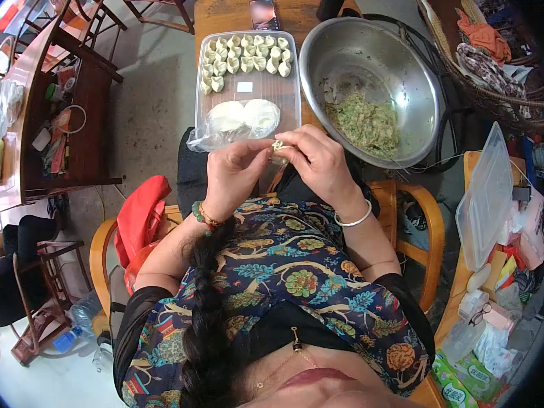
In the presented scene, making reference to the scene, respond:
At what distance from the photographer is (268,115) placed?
40.6 cm

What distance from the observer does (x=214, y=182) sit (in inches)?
10.28

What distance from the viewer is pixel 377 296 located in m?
0.218

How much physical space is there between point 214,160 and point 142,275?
252mm

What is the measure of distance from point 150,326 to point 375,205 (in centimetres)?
66.9

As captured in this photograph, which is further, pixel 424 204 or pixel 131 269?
pixel 424 204

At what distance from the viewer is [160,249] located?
1.025 ft

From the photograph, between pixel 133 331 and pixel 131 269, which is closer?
pixel 133 331

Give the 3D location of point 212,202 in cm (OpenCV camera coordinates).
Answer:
(-8.0, -0.1, 27.3)

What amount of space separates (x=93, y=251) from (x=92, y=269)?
61 mm

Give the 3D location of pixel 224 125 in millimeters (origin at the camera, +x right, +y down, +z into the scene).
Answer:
(-108, -180, 449)

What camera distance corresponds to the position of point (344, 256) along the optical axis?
0.951 feet

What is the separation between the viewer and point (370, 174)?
1082 millimetres

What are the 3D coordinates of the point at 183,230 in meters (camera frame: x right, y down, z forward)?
(-0.133, 0.042, 0.297)

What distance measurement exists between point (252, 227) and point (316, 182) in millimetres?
143

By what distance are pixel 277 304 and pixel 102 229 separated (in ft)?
2.117

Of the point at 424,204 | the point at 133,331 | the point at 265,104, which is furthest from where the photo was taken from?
the point at 424,204

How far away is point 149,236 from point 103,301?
0.295m

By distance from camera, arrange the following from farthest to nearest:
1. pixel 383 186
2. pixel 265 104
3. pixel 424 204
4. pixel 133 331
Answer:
pixel 383 186 → pixel 424 204 → pixel 265 104 → pixel 133 331

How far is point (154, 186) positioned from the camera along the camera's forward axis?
2.227 ft

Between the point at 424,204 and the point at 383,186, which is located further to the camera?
the point at 383,186

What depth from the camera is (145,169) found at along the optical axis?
99.9 cm

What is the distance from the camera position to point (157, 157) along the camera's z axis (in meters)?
0.992
